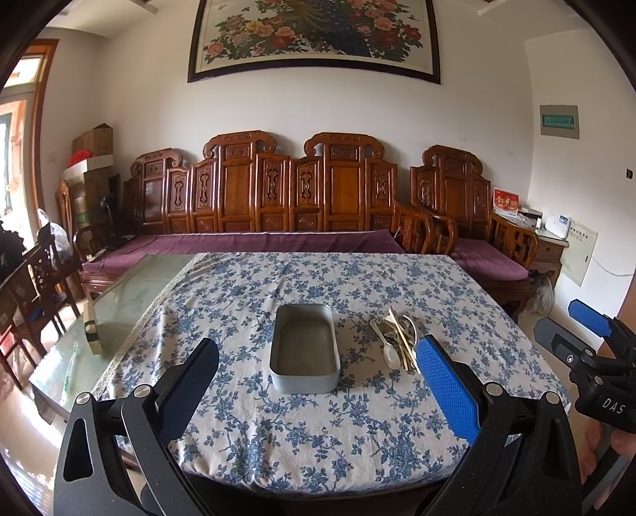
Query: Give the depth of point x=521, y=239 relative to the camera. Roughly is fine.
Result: 1151 mm
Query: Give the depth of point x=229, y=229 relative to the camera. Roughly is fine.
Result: 1547 mm
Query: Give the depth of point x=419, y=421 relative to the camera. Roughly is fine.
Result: 329 mm
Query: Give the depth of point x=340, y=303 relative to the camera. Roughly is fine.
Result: 647 mm
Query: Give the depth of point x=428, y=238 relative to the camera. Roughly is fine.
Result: 1010 mm
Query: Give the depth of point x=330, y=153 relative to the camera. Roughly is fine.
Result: 1435 mm
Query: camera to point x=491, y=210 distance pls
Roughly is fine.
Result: 1485 mm
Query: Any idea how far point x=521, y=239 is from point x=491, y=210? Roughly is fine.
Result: 423 mm
